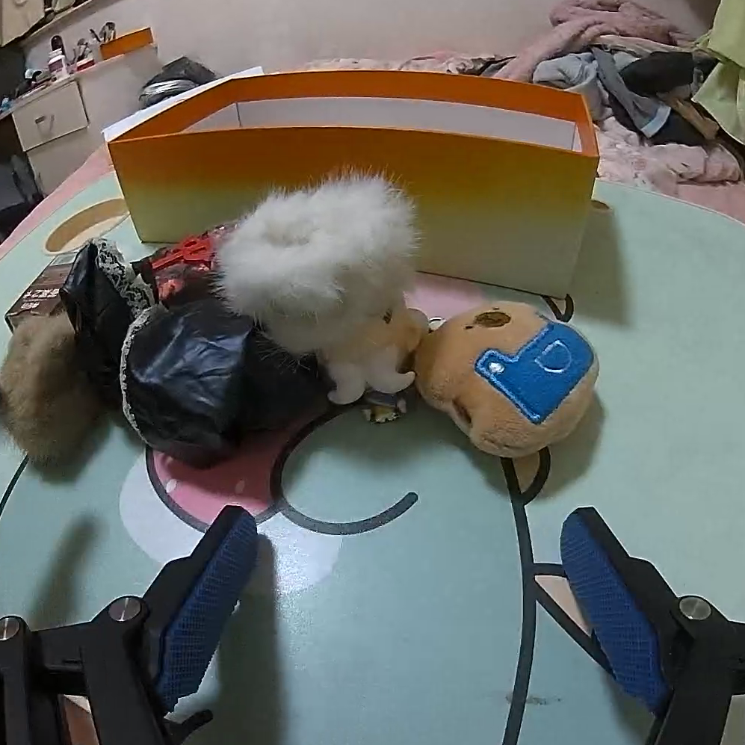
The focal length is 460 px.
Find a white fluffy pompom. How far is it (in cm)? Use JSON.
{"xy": [319, 260], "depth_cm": 10.8}
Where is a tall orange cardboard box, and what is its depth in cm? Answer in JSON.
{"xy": [496, 186], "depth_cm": 15.4}
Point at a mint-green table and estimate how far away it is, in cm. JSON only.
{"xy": [693, 371], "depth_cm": 16.3}
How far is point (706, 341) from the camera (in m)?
0.175
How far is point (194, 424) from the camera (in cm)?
11.4
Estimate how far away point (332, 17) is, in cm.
102.8
